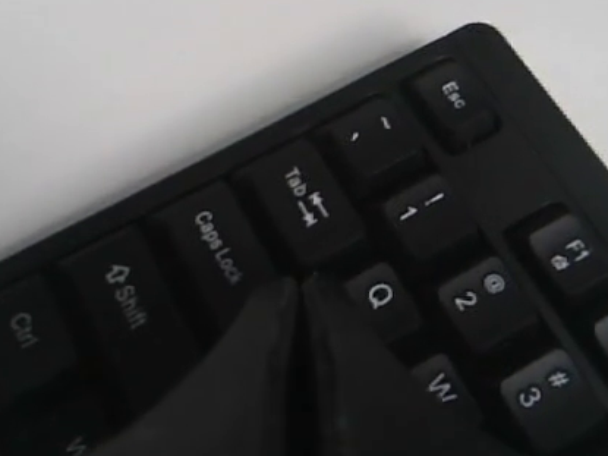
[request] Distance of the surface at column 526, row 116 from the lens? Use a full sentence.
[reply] The distance between the camera and the surface at column 526, row 116 comes out to 5.9 inches.
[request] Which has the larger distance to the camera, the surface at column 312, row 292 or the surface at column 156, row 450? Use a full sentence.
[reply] As for the surface at column 312, row 292 and the surface at column 156, row 450, the farther away is the surface at column 312, row 292.
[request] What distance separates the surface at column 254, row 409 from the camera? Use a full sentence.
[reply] The depth at the surface at column 254, row 409 is 3.0 inches.
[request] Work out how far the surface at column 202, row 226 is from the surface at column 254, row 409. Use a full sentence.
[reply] Measured point to point, the surface at column 202, row 226 and the surface at column 254, row 409 are 2.6 inches apart.
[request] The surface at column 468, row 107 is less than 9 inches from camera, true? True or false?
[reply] True.
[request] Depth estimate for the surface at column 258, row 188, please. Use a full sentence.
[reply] From the lens, the surface at column 258, row 188 is about 5.5 inches away.
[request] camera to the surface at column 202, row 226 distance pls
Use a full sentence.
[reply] The depth of the surface at column 202, row 226 is 5.4 inches.
